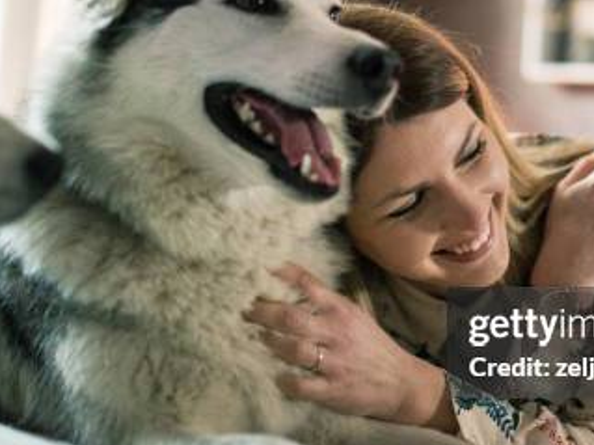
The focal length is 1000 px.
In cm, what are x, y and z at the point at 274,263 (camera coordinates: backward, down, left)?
(-96, 4, 2)

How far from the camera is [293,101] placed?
0.88 m

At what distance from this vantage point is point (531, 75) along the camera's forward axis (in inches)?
131

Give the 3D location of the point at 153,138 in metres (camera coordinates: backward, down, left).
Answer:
(-0.92, -0.08, 0.13)

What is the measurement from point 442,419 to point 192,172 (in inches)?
14.7

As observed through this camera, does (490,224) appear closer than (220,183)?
No

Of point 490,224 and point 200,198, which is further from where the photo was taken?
point 490,224

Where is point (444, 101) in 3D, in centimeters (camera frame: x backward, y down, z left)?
(-109, -13, -16)

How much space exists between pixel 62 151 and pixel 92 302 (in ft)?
0.46

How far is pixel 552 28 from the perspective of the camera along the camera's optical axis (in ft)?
10.8

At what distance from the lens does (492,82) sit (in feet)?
11.0

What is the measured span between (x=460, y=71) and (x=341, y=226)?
0.23 metres

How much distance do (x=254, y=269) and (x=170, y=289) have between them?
0.08m

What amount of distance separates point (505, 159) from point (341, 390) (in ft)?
1.37

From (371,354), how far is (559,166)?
21.9 inches

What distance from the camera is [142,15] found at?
94cm

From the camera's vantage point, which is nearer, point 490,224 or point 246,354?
point 246,354

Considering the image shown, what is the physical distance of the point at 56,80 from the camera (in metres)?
0.97

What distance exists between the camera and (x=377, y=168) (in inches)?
42.1

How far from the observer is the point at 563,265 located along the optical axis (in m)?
1.17

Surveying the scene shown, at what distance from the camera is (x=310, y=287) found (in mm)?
967
